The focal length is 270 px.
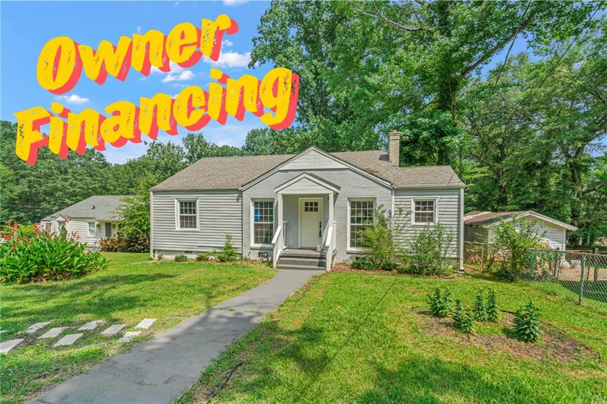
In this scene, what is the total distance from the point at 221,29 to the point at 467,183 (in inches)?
774

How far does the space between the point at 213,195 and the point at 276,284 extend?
6.30 meters

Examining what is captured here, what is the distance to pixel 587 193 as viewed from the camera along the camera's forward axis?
55.9ft

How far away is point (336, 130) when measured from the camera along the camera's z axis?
20.5m

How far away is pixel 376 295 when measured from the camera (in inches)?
276

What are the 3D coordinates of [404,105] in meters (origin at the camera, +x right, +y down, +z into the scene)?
(6.31, -6.01, 16.70)

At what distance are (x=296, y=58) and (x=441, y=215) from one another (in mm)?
17837

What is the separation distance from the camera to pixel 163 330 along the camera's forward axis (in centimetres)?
480

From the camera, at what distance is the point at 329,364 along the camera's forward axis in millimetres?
3701

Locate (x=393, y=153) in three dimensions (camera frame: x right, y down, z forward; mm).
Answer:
(4289, -2292, 12703)

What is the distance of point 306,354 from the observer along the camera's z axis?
13.0 ft

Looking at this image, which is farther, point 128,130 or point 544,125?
point 544,125

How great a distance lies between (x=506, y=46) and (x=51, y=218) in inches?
1472

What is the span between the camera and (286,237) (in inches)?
471

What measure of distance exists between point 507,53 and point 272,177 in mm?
8848

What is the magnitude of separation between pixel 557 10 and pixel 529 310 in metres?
13.7

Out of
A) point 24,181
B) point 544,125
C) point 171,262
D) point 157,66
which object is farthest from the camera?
point 24,181

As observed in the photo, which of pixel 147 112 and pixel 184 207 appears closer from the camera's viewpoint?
pixel 147 112

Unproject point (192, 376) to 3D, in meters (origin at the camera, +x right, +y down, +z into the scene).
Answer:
(-1.41, 2.22, 3.40)

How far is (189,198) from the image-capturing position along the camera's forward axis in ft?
42.8

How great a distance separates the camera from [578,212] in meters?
16.9

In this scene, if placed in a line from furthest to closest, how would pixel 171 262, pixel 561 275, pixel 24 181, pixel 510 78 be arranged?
pixel 24 181 > pixel 510 78 > pixel 171 262 > pixel 561 275
